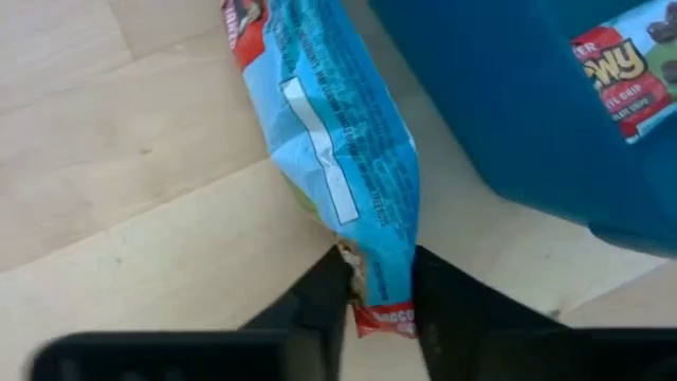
The distance of the blue bar at <339, 138> from point <260, 85> is about 3 cm.
Straight-line distance, point <72, 326> to point <350, 182>: 11 cm.
The scene depth at the blue bar at <339, 138> is 9 cm.
